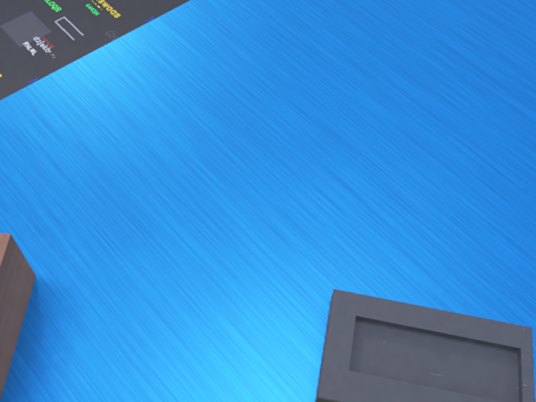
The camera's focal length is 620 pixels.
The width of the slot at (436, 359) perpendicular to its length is 2.4 centimeters.
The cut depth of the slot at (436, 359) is 0.4 centimeters.
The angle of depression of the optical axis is 57°.
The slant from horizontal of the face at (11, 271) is 90°.
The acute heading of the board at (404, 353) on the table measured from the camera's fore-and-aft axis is 82°.
